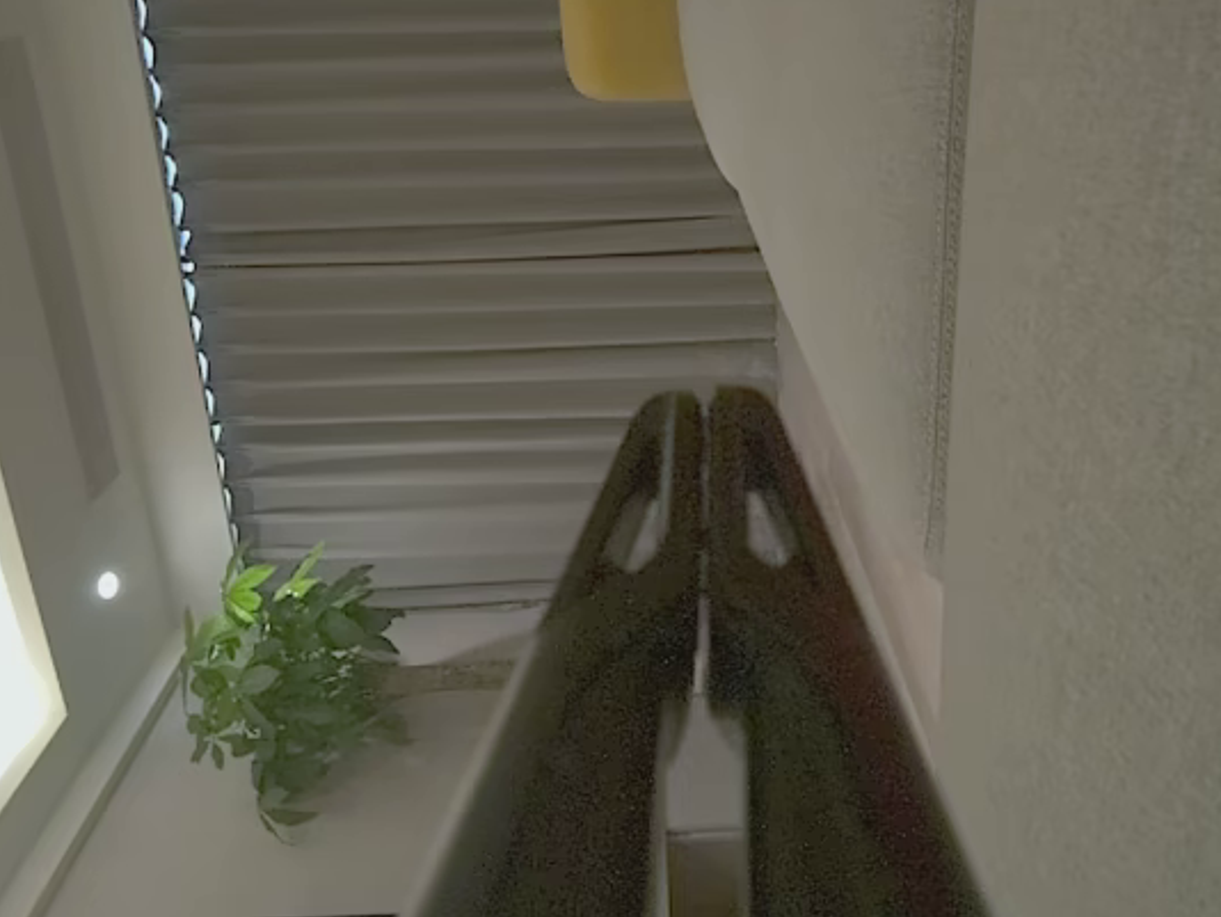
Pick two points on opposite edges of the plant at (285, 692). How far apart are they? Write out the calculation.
Actual size ≈ 57.8 cm
Endpoints: (187, 700), (385, 685)
Apparent size = √((385 − 187)² + (700 − 685)²) = 199 px
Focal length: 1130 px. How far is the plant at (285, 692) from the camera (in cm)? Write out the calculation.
Distance from the camera = focal length × actual size ÷ apparent size = 1130 × 57.8 ÷ 199 = 328.2 cm
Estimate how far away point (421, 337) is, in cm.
393.3
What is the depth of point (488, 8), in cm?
355.9
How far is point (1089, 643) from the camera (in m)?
0.268
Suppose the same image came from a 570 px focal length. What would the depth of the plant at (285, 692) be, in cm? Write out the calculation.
Distance from the camera = focal length × actual size ÷ apparent size = 570 × 57.8 ÷ 199 = 165.6 cm
